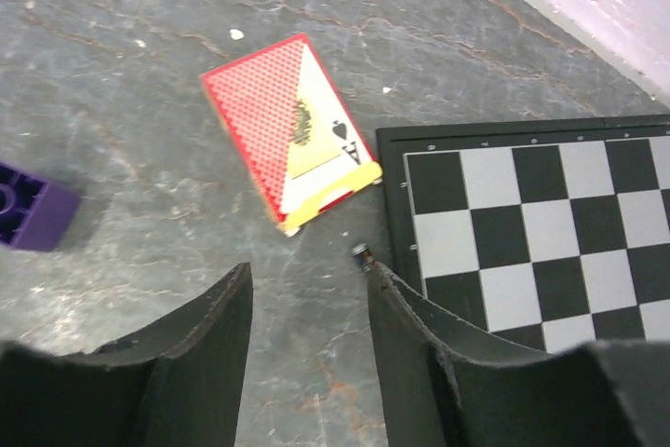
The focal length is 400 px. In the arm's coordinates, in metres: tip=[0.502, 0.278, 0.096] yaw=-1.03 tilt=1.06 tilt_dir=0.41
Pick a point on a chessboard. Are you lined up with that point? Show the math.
Chessboard: at (550, 211)
Spot straight below the gripper: (279, 276)
Error right in the picture ≈ 0.164 m
Error up in the picture ≈ 0.039 m
Picture right, in the arm's axes = (cos(yaw), sin(yaw)) = (cos(-1.03), sin(-1.03)) = (0.515, -0.857)
Picture up, in the arm's axes = (-sin(yaw), cos(yaw)) = (0.857, 0.515)
Move = error right × picture right + error up × picture up = 0.164 × (0.515, -0.857) + 0.039 × (0.857, 0.515) = (0.118, -0.120) m
Target = tip + move = (0.502, 0.278) + (0.118, -0.120) = (0.620, 0.158) m
Distance to move = √(0.118² + (-0.120)²) = 0.168 m
Lined up (within 0.02 m)? 0.168 ≥ 0.02, so no
